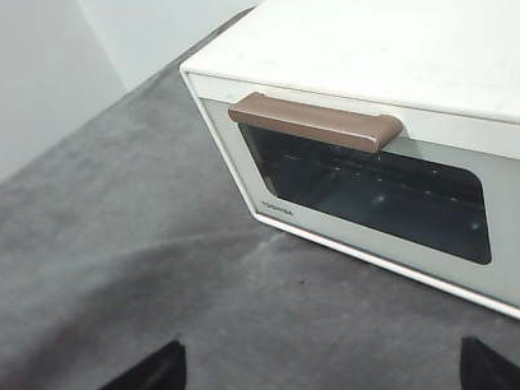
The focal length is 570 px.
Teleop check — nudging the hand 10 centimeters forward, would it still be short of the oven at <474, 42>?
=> yes
